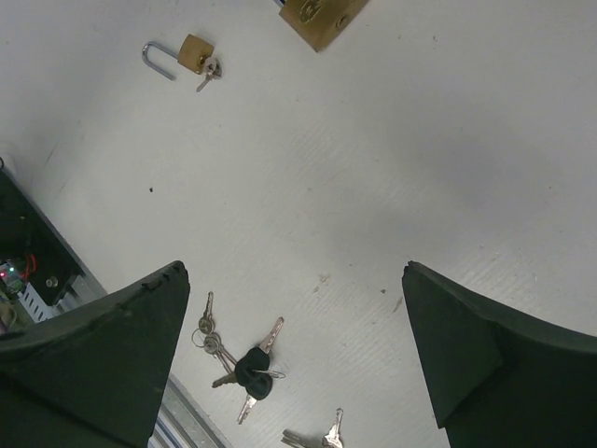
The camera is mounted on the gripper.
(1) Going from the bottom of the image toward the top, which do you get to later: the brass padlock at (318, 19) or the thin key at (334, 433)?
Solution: The brass padlock.
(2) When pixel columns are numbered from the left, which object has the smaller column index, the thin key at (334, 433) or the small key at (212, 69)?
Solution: The small key.
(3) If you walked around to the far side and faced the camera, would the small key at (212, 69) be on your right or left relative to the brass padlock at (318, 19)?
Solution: Right.
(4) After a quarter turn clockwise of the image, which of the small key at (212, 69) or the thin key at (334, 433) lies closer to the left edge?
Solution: The thin key.
